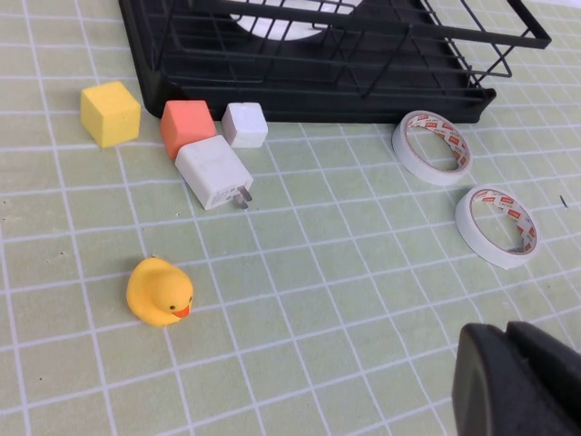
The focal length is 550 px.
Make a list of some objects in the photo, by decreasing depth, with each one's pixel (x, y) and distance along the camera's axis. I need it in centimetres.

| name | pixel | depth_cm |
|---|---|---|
| black dish rack | [381, 61] | 66.4 |
| white tape roll | [430, 121] | 63.6 |
| white plate | [269, 28] | 59.1 |
| white tape roll | [467, 229] | 55.8 |
| white cube | [244, 124] | 50.5 |
| orange cube | [182, 123] | 46.8 |
| white power adapter | [211, 168] | 45.9 |
| yellow cube | [110, 113] | 44.0 |
| yellow rubber duck | [159, 292] | 37.4 |

